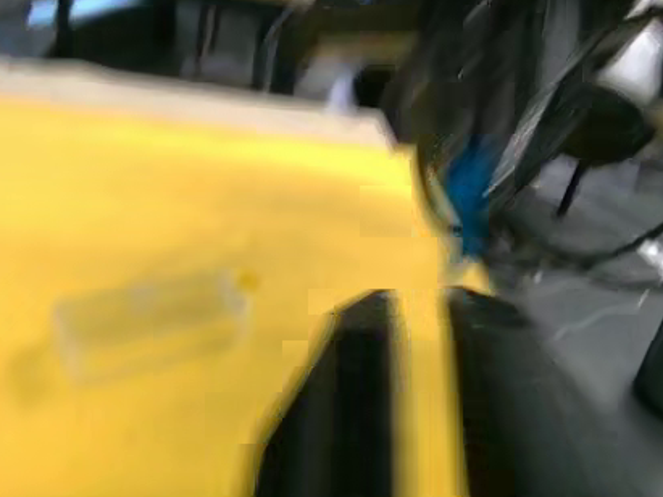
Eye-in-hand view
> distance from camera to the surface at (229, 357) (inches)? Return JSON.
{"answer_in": 13}
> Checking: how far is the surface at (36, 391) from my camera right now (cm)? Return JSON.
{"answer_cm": 29}
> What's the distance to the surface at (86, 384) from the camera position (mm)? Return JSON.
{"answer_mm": 301}
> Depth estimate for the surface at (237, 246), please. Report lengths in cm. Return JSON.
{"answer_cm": 42}
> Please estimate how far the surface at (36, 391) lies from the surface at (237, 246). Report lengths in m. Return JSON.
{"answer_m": 0.16}
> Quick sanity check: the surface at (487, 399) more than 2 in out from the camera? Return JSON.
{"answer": true}
